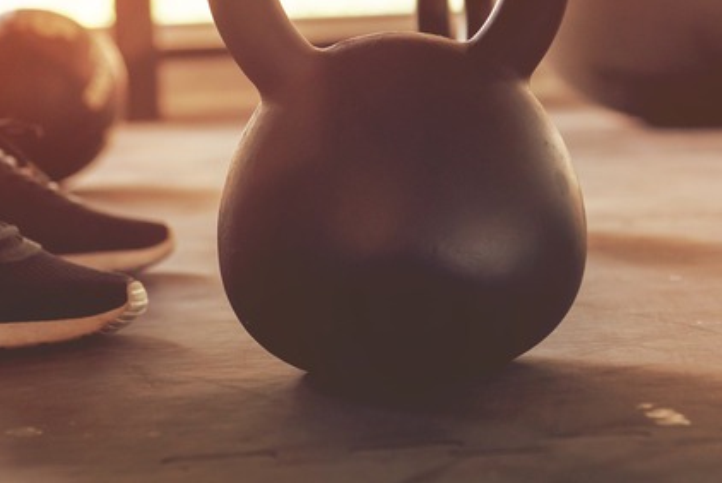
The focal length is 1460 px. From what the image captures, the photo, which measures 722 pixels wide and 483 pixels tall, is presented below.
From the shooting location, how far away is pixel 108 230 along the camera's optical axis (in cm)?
159

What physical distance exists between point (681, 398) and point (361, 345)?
23 centimetres

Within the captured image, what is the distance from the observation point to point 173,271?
168 centimetres

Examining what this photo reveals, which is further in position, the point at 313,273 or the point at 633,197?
the point at 633,197

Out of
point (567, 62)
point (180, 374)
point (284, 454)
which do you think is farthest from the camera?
point (567, 62)

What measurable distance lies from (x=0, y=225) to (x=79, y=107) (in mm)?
1095

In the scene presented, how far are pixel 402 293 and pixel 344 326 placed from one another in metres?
0.05

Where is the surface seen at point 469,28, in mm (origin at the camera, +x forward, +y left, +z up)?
(1554, -116, 228)

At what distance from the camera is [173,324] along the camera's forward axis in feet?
4.47

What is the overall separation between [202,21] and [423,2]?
2972mm

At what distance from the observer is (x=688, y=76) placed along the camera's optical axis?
2817mm

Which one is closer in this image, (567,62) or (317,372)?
(317,372)

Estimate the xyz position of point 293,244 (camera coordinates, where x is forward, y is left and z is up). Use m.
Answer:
(1.02, 0.05, 0.00)

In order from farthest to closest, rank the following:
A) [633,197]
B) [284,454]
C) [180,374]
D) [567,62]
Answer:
[567,62], [633,197], [180,374], [284,454]

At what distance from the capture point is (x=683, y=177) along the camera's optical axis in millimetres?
2421

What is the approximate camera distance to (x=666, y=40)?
109 inches

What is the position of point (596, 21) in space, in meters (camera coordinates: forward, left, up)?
(2.78, -0.45, 0.42)

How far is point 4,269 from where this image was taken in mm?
1230

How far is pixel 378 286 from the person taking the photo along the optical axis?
1003 mm

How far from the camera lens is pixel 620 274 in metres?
1.57

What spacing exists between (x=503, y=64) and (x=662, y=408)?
10.4 inches

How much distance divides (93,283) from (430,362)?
1.16 feet

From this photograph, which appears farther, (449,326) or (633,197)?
(633,197)
